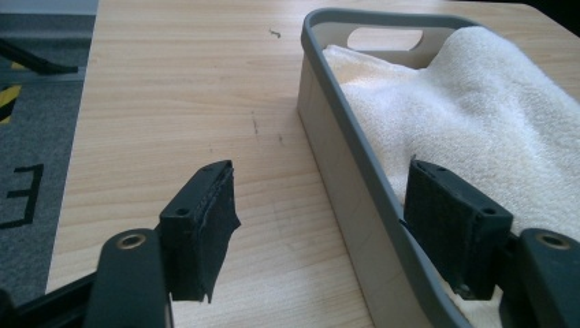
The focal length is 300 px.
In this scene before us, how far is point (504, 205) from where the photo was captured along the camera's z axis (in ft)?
0.475

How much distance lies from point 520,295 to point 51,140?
1081 millimetres

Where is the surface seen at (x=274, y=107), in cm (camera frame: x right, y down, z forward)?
(-1.4, -5.6, 29.5)

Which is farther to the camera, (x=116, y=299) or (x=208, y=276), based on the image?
(x=208, y=276)

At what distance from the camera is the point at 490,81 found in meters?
0.183

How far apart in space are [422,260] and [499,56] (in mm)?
168

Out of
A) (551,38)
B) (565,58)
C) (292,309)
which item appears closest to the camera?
(292,309)

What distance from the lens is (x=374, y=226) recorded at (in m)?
0.169

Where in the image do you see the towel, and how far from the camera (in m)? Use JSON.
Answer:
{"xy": [480, 115], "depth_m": 0.171}

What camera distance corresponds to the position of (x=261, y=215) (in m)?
0.222

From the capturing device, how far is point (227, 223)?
93mm

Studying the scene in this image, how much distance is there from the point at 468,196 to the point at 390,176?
0.112 m

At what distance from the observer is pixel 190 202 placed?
7.3 centimetres

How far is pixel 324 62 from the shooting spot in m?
0.203

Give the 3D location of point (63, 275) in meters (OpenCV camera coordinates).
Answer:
(-0.136, 0.068, 0.177)

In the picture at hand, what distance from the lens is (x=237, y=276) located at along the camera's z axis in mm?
192

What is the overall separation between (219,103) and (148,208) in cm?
12.2

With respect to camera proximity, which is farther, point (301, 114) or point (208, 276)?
point (301, 114)
